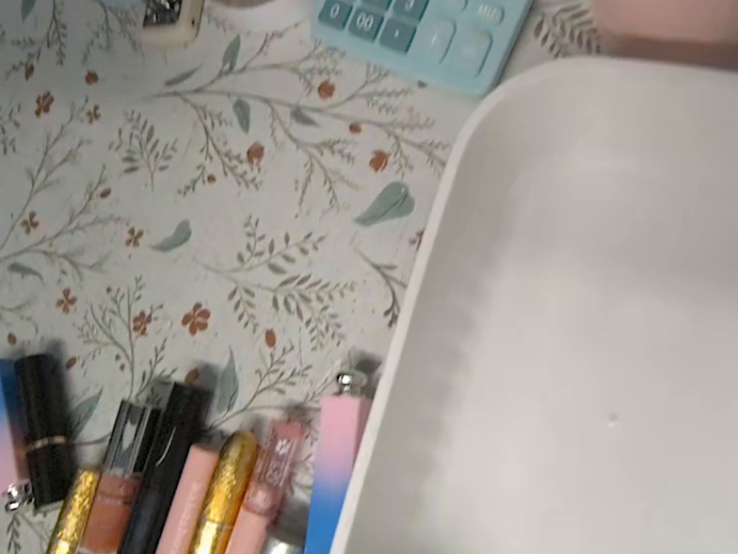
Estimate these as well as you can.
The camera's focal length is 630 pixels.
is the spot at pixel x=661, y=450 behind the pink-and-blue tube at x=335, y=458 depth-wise no
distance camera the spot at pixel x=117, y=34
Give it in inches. 16.9 in
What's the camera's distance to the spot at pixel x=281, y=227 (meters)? 0.353 m
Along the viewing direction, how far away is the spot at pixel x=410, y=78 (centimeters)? 34.1 cm
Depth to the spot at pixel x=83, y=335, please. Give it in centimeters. 38.8 cm
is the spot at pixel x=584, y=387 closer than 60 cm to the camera yes
